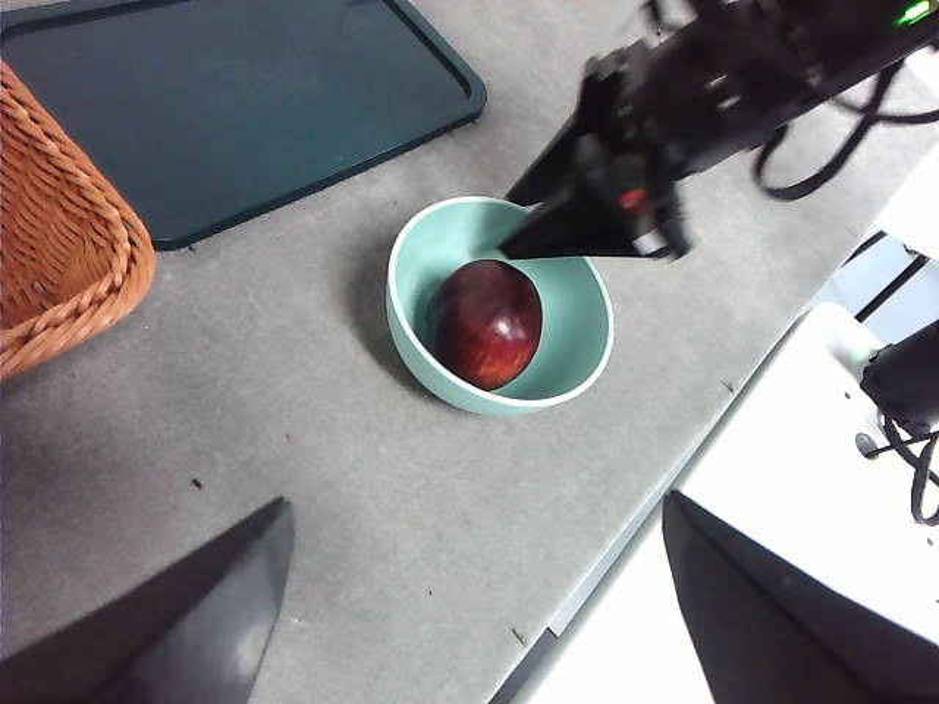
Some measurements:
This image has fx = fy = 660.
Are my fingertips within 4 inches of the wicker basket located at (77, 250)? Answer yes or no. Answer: No.
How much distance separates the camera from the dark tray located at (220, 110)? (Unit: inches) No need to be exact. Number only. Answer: 15
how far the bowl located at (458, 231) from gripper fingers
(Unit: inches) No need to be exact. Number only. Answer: 10
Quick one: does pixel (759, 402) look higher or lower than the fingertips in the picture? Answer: Higher.
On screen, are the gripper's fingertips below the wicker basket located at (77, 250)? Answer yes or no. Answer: Yes.
